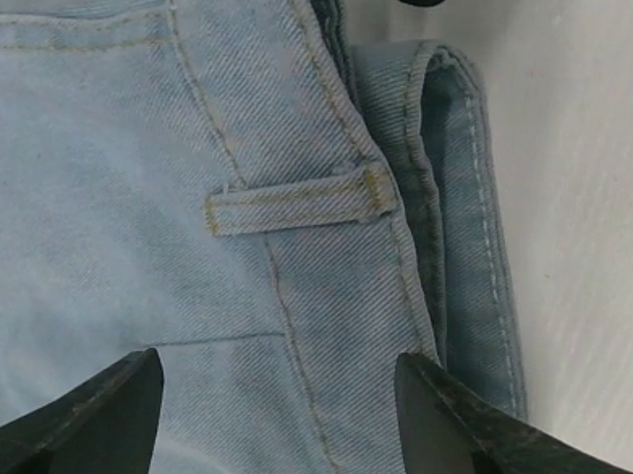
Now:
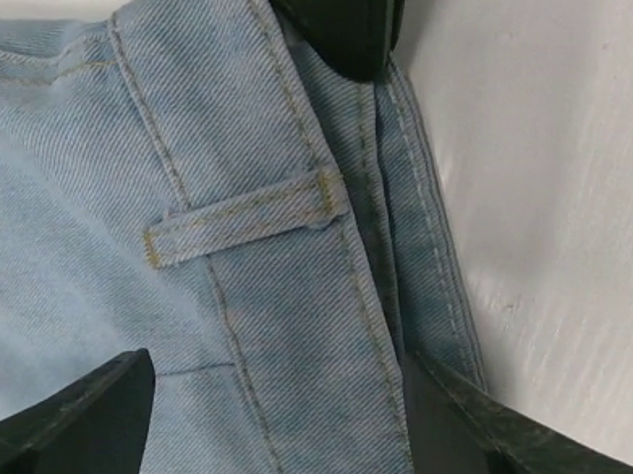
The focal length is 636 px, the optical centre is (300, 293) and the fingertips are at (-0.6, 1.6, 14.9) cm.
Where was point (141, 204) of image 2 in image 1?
[202, 175]
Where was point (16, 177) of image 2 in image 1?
[77, 143]
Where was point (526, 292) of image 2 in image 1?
[565, 262]
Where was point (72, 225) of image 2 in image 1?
[127, 192]
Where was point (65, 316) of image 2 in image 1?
[114, 280]
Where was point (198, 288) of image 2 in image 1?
[254, 259]
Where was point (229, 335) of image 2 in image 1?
[280, 307]
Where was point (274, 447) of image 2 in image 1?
[318, 416]
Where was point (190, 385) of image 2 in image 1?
[241, 351]
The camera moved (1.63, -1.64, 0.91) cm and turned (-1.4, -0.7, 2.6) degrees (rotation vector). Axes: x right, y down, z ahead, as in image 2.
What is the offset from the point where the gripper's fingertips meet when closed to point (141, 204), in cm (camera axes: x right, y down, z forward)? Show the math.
Same point in image 1: (202, 175)
Lens distortion: small
Corrected for the turn = (202, 175) rotated by (1.4, 0.7, -2.6) degrees = (204, 164)
Parallax in x = 204 − 141 = 63 px
Pixels from centre = 204 − 300 = -96 px
Depth = (focal length × move right − pixels from centre × move ahead) / parallax = (636 × 1.63 − (-96) × 0.91) / 63 = (1036.68 − (-87.36)) / 63 = 1124.04 / 63 = 17.8 cm
Right of the camera = (x − centre x) × depth / focal length = (141 − 300) × 17.8 / 636 = -4.5 cm
Down from the camera = (y − centre y) × depth / focal length = (204 − 293) × 17.8 / 636 = -2.5 cm
From the fingertips = (right, down, depth) − fingertips = (-4.5, -2.5, 17.8) − (-0.6, 1.6, 14.9) = (-3.9, -4.1, 2.9) cm
Is that point where the fingertips would close? no
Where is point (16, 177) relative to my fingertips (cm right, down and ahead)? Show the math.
Same point in image 1: (77, 143)
Lens distortion: small
Corrected for the turn = (77, 143) rotated by (1.4, 0.7, -2.6) degrees = (77, 137)
Parallax in x = 77 − 16 = 61 px
Pixels from centre = 77 − 300 = -223 px
Depth = (focal length × move right − pixels from centre × move ahead) / parallax = (636 × 1.63 − (-223) × 0.91) / 61 = (1036.68 − (-202.93)) / 61 = 1239.61 / 61 = 20.3 cm
Right of the camera = (x − centre x) × depth / focal length = (16 − 300) × 20.3 / 636 = -9.1 cm
Down from the camera = (y − centre y) × depth / focal length = (177 − 293) × 20.3 / 636 = -3.7 cm
From the fingertips = (right, down, depth) − fingertips = (-9.1, -3.7, 20.3) − (-0.6, 1.6, 14.9) = (-8.5, -5.3, 5.4) cm
Is that point where the fingertips would close? no
